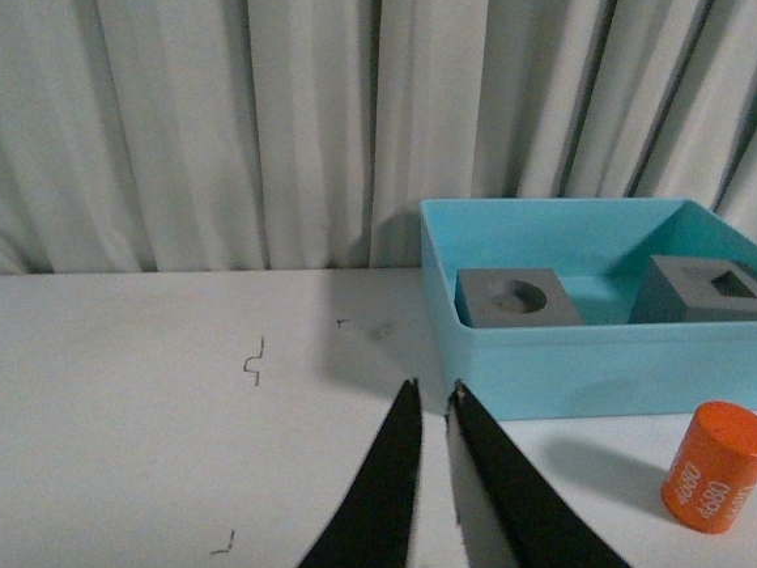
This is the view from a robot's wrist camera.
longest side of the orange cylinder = 8.7cm
